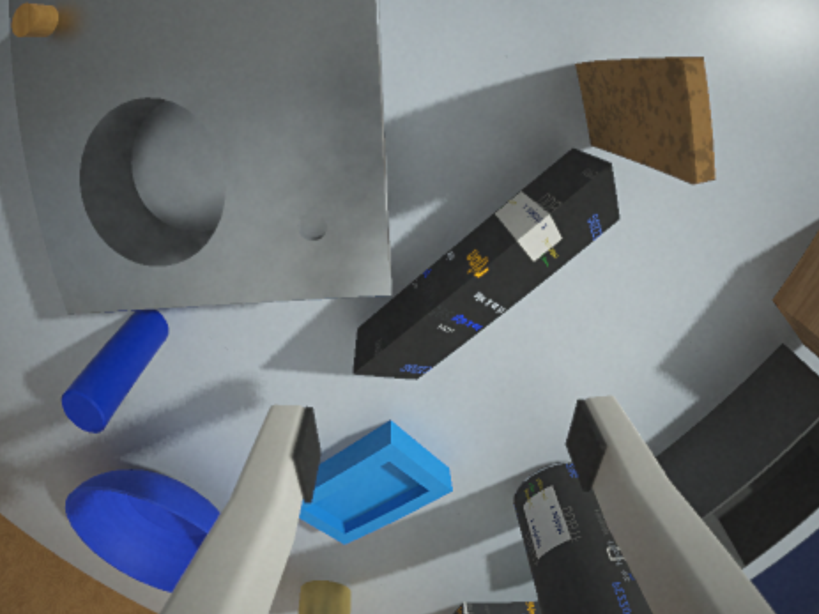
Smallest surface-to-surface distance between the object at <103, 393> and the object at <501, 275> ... 9 centimeters
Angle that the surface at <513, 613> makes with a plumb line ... 0°
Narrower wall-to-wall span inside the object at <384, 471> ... 3 centimeters
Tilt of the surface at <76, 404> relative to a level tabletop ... 1°
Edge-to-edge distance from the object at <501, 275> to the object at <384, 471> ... 3 centimeters
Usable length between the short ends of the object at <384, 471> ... 6 centimeters
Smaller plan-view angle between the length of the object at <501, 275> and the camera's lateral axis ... 42°
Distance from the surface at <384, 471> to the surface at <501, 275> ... 12 centimeters
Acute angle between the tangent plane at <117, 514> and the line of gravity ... 46°
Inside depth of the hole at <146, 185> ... 3 centimeters
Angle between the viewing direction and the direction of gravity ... 28°
